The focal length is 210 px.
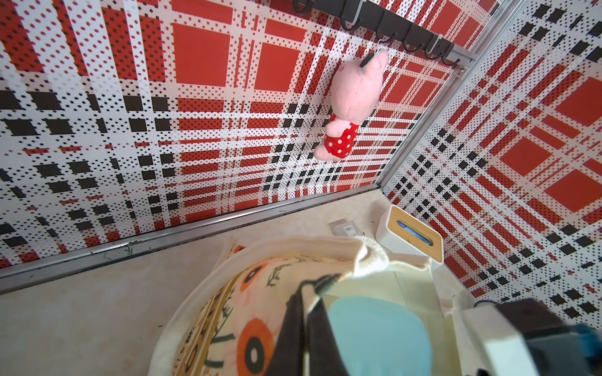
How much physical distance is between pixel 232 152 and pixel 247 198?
17.3 centimetres

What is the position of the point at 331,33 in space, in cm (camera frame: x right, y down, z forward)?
(4.6, -24.0, 35.5)

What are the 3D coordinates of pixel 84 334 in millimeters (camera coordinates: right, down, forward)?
(-332, 210, 318)

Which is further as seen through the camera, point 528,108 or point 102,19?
point 528,108

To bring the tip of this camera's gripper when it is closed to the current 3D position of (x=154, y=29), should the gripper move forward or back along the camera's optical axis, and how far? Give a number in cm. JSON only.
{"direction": "forward", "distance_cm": 14.9}

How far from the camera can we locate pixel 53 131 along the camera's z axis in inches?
10.47

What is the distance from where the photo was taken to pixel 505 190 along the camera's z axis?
58.9 cm

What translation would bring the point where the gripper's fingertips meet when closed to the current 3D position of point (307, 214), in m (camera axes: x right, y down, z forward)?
(0.011, 0.028, 0.526)

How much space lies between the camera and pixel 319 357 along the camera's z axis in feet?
0.202

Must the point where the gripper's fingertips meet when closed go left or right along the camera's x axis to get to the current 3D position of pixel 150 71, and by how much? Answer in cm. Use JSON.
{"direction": "left", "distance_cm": 19.7}

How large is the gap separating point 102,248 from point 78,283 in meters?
0.071

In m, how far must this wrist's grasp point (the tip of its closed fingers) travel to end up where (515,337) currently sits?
0.130

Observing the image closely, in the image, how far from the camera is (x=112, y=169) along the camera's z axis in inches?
13.34

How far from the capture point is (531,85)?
522mm

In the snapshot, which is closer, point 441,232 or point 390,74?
point 390,74

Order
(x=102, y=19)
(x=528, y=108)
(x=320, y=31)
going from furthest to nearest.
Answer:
(x=528, y=108) > (x=320, y=31) > (x=102, y=19)

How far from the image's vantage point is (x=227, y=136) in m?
0.405

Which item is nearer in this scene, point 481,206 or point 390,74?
point 390,74

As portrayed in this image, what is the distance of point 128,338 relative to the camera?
330mm

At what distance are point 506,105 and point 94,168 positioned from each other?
0.911 m

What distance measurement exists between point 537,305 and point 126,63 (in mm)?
439

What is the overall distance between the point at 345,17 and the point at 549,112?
0.570 meters

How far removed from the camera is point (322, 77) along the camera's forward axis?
41.2cm

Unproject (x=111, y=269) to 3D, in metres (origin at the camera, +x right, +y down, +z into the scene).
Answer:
(-0.347, 0.142, 0.381)

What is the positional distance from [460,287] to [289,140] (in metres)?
0.639

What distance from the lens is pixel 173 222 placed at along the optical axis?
1.621ft

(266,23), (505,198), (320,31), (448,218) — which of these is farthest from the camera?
(448,218)
